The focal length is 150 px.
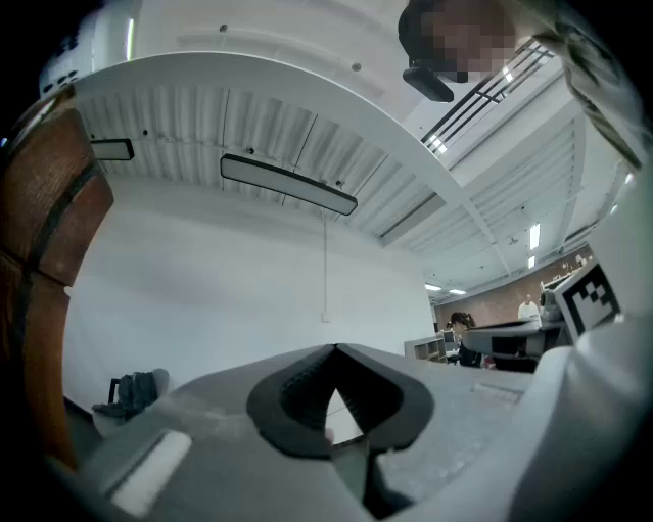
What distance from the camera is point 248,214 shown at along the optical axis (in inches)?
58.20

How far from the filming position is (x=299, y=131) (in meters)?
1.017

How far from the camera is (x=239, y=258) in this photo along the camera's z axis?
49.35 inches

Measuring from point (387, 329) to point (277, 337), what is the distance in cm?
126.4

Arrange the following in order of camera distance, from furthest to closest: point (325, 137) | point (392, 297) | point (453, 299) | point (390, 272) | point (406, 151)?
point (453, 299) > point (390, 272) > point (392, 297) > point (325, 137) > point (406, 151)

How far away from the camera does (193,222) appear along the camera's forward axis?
1167 millimetres

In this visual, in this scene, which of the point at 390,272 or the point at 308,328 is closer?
the point at 308,328

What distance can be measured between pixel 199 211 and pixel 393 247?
2669mm

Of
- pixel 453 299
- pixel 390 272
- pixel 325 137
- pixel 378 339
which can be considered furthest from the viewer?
pixel 453 299

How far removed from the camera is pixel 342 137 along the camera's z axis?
1070 mm

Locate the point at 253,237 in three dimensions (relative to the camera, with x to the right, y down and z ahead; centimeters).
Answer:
(-69.9, -22.9, 140.0)

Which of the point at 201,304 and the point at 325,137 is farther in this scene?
the point at 325,137

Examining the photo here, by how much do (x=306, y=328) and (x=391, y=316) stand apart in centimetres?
113.2

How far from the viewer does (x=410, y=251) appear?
267.1cm

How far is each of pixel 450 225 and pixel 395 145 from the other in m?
1.753

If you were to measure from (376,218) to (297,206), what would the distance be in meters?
1.019

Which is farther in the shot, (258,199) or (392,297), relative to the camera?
(392,297)

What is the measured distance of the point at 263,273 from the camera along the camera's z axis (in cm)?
130.4

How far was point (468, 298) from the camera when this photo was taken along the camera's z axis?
438.3 cm

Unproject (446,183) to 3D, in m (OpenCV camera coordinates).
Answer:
(1.124, -0.745, 1.146)

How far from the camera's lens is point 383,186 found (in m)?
1.492

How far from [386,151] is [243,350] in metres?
1.842

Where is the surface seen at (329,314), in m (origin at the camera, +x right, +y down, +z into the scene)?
(0.028, 0.511, 1.424)
